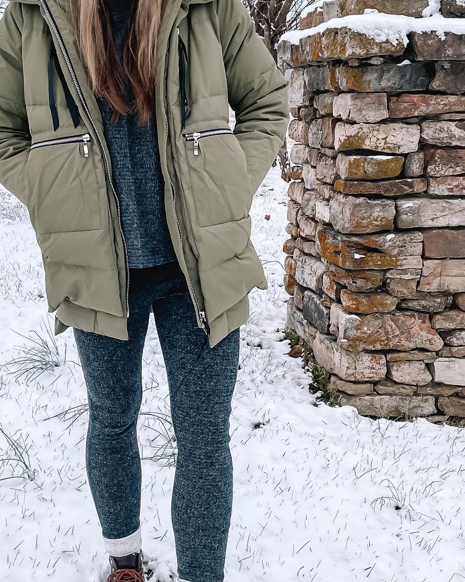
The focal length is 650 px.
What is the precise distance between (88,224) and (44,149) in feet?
0.73

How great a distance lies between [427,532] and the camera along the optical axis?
9.04 feet

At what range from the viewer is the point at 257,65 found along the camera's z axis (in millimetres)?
1786

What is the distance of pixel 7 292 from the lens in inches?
183

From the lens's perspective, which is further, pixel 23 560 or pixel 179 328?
pixel 23 560

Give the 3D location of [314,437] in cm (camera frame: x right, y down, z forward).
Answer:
(39, 71, 341)

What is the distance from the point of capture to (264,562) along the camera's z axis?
2476 millimetres

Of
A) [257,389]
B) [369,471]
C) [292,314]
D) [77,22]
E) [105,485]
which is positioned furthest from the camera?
[292,314]

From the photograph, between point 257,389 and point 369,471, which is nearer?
point 369,471

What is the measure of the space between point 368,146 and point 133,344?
214cm

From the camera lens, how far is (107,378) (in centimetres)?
176

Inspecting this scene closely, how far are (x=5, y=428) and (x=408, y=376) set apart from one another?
6.99 ft

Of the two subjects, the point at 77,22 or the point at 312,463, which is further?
the point at 312,463

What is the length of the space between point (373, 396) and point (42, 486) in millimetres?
1887

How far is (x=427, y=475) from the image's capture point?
316 centimetres

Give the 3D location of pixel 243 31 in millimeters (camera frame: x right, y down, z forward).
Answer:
(31, -718, 1744)

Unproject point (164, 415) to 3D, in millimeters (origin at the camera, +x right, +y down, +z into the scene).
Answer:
(-336, 590, 3243)

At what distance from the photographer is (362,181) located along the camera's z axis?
349 cm

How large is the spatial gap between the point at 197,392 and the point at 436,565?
138cm

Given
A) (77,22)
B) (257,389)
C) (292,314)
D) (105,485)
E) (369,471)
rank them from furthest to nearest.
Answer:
(292,314), (257,389), (369,471), (105,485), (77,22)

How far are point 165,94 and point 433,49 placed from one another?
7.25ft

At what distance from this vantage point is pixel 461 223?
11.7 feet

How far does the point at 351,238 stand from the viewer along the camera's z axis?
3589mm
